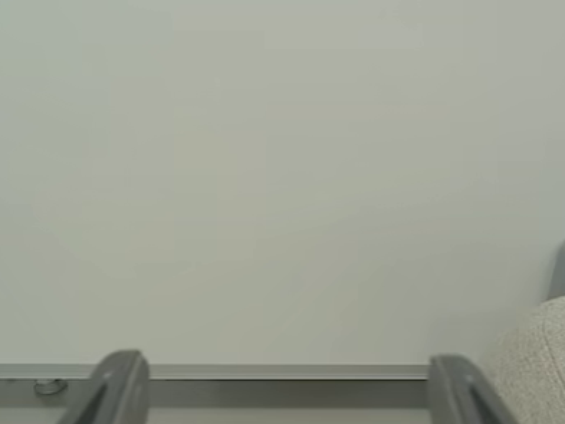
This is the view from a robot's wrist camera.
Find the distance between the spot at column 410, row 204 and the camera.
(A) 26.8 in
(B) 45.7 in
(A) 26.8 in

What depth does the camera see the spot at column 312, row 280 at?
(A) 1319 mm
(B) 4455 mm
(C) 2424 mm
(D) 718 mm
(D) 718 mm

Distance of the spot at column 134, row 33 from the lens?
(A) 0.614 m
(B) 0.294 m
(A) 0.614 m

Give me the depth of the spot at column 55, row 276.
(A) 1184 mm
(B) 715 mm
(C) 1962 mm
(B) 715 mm

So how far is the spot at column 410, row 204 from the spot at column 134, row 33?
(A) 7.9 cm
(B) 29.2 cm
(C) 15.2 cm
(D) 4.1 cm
(B) 29.2 cm

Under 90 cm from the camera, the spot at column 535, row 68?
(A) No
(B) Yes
(B) Yes

